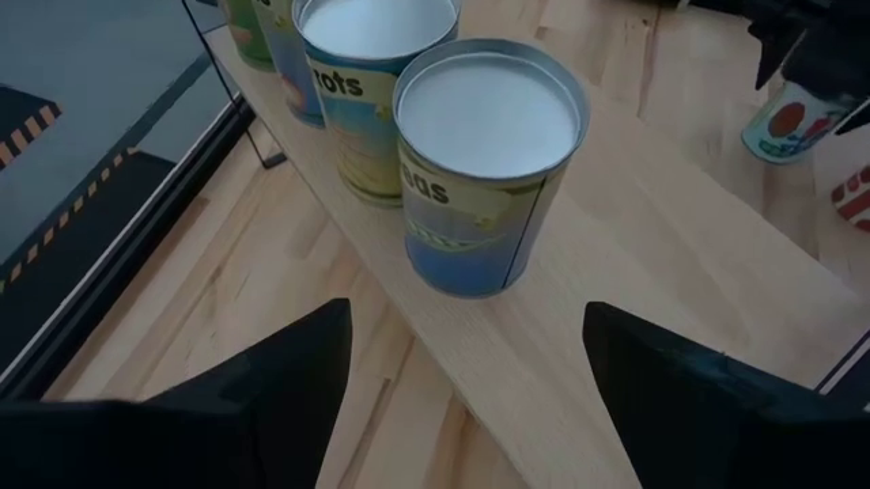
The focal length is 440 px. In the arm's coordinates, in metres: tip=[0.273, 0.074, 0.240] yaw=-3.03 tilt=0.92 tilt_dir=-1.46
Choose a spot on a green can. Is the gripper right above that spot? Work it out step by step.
Green can: at (246, 31)
Spot straight below the gripper: (450, 458)
Error right in the image ≈ -0.130 m
Error up in the image ≈ 0.217 m
Image right, in the arm's axes = (cos(yaw), sin(yaw)) = (cos(-3.03), sin(-3.03)) = (-0.994, -0.111)
Image up, in the arm's axes = (-sin(yaw), cos(yaw)) = (0.111, -0.994)
Move = error right × image right + error up × image up = -0.130 × (-0.994, -0.111) + 0.217 × (0.111, -0.994) = (0.153, -0.201) m
New position = tip + move = (0.273, 0.074) + (0.153, -0.201) = (0.426, -0.127) m
Distance to move = √(0.153² + (-0.201)²) = 0.253 m
Lined up (within 0.02 m)? 0.253 ≥ 0.02, so no
